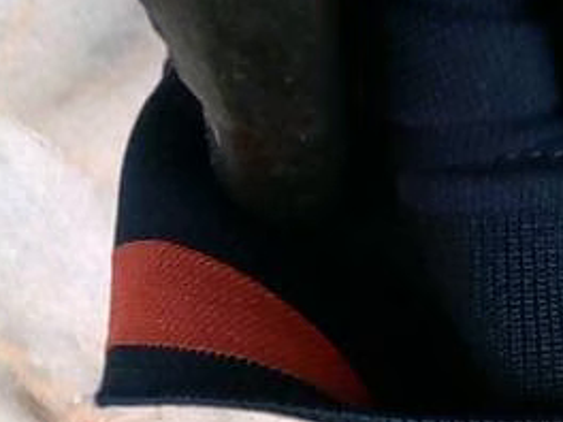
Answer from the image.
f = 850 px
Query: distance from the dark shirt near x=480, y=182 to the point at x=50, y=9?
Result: 76.0 centimeters
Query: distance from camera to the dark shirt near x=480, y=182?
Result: 6.7 centimeters
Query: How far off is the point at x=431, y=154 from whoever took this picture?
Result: 6.8 centimeters
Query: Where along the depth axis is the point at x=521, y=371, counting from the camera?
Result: 7.3 centimeters
